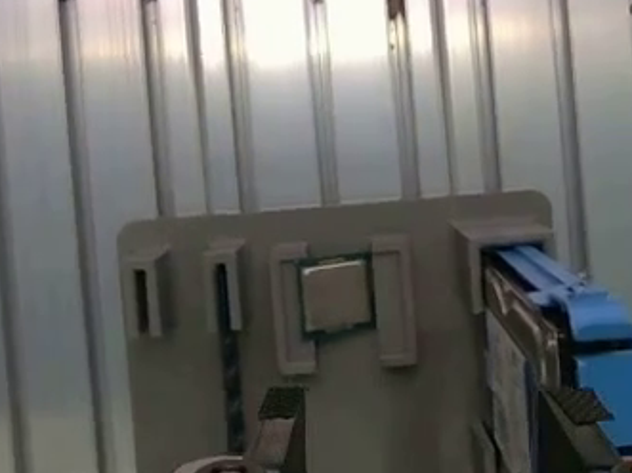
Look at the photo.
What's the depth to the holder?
around 361 mm
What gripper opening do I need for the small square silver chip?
around 31 mm
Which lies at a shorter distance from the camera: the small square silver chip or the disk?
the disk
